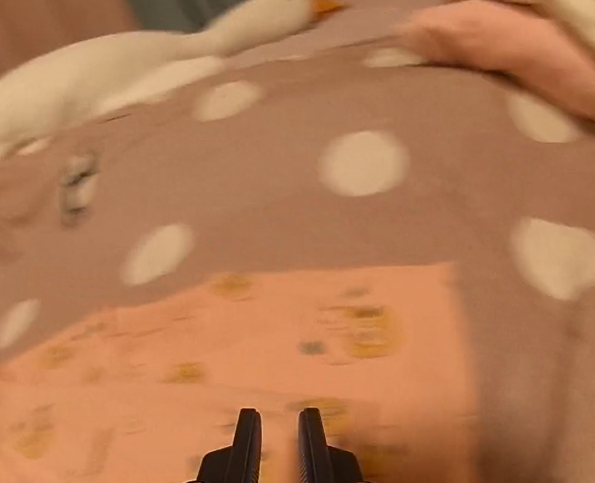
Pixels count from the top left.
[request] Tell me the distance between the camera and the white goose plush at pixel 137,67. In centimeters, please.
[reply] 55.9 cm
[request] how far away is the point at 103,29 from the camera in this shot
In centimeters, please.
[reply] 92.9 cm
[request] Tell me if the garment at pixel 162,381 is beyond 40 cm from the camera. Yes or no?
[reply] no
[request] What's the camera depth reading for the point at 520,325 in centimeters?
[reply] 18.0 cm
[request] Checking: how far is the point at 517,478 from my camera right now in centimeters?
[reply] 11.9 cm
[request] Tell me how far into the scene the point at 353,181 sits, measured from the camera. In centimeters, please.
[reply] 31.7 cm
